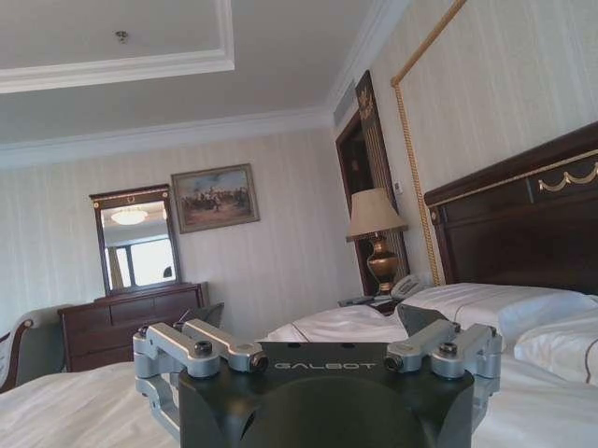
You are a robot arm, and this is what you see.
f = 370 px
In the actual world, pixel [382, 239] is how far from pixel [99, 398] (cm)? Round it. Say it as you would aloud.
one hundred eighty-nine centimetres
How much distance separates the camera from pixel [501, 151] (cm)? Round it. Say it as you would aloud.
one hundred fifty-four centimetres
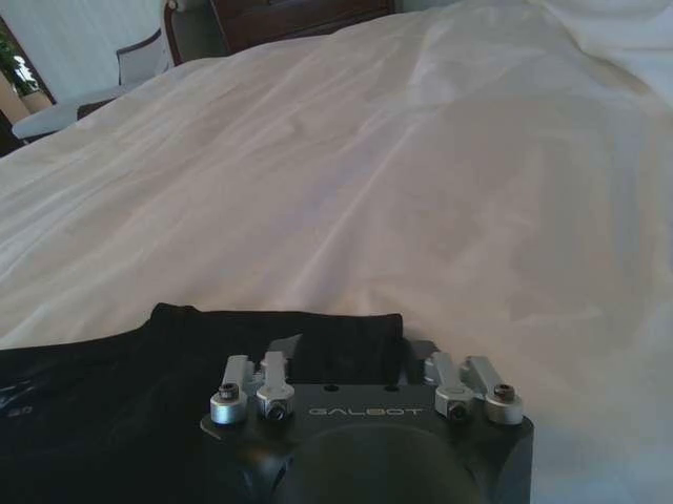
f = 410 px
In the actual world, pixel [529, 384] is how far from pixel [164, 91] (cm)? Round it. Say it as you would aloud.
one hundred eighteen centimetres
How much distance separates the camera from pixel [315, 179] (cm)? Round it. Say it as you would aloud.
forty centimetres
